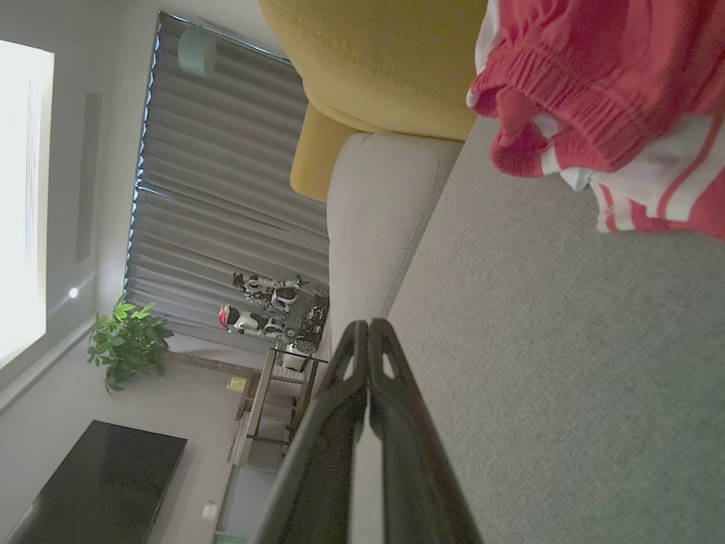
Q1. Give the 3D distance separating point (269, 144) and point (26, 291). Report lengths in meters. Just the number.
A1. 2.503

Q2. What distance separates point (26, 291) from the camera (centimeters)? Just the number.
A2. 318.0

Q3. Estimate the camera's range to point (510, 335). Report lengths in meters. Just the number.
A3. 0.215

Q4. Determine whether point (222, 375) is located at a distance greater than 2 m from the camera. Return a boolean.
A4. True

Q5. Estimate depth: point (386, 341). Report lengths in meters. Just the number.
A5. 0.093

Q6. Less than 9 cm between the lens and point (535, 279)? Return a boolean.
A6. False

